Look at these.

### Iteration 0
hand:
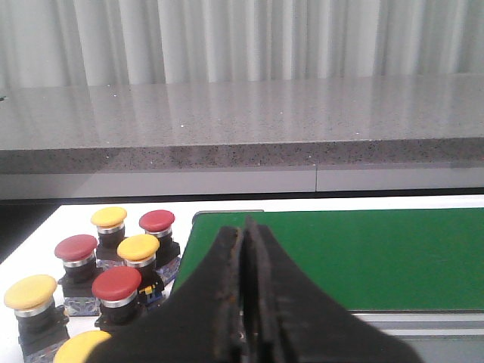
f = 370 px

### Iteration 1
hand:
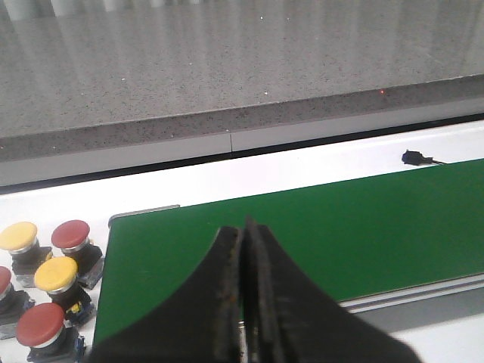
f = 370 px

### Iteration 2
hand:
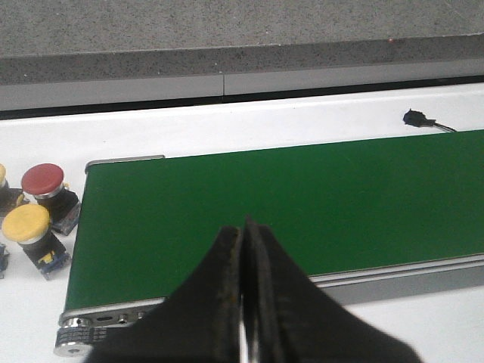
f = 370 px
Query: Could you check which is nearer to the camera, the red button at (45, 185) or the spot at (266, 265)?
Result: the spot at (266, 265)
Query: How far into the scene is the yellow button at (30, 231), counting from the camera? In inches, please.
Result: 12.6in
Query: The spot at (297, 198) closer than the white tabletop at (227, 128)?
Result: yep
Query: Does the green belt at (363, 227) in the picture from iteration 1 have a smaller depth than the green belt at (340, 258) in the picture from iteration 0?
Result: nope
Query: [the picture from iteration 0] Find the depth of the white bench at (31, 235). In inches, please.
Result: 20.7in
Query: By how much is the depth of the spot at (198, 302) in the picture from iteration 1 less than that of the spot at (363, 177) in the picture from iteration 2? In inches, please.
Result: 12.0in
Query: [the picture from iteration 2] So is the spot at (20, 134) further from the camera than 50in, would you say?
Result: nope
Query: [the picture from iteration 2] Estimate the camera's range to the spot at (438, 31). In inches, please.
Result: 21.0in
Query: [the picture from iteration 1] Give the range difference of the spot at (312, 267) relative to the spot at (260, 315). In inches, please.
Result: 10.5in
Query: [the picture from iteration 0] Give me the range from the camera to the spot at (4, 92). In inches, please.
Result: 43.8in
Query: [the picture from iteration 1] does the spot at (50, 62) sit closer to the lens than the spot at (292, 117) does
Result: nope
